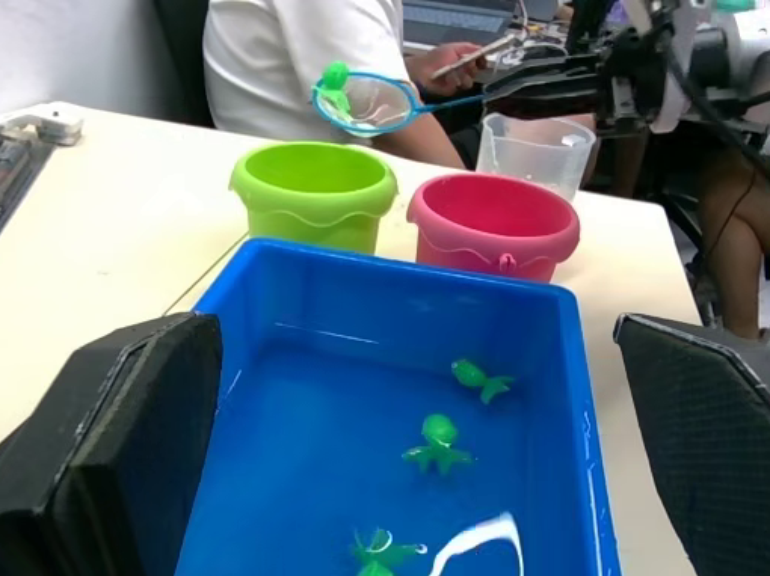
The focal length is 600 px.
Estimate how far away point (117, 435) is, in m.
0.060
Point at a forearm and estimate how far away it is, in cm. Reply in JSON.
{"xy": [425, 142], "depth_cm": 79.6}
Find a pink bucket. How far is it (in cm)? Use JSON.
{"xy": [527, 219], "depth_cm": 41.1}
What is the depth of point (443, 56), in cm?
108.9
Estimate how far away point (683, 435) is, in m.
0.079
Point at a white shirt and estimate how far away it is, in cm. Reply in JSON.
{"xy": [269, 49], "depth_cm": 84.5}
